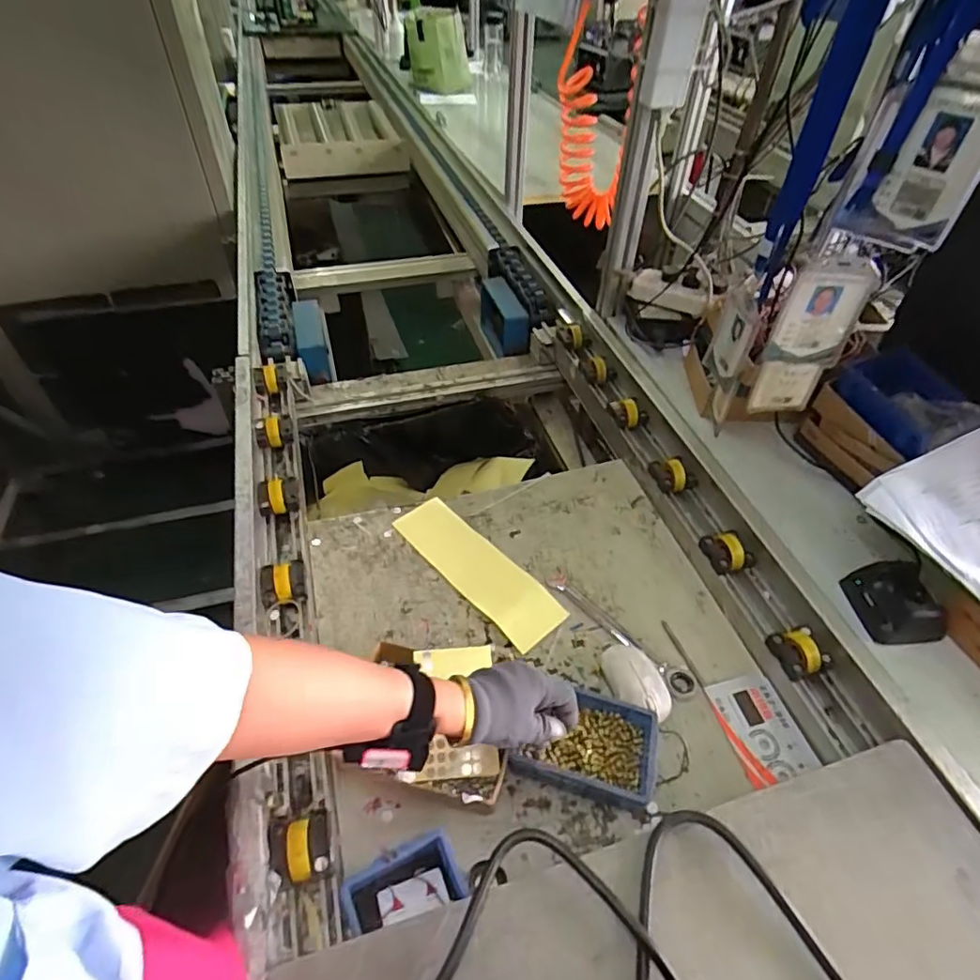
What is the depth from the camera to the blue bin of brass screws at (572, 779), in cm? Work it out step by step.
Opposite edges: (512, 753), (650, 802)
Actual size parallel to the image plane ~ 15.2 cm
Apparent size = sqrt((650 - 512)**2 + (802 - 753)**2) = 146 px
Focal length ~ 570 px
Depth = focal length * actual size / apparent size = 570 * 15.2 / 146 = 59.3 cm
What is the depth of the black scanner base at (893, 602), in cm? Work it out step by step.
Opposite edges: (839, 582), (946, 634)
Actual size parallel to the image plane ~ 13.2 cm
Apparent size = sqrt((946 - 839)**2 + (634 - 582)**2) = 119 px
Depth = focal length * actual size / apparent size = 570 * 13.2 / 119 = 63.2 cm
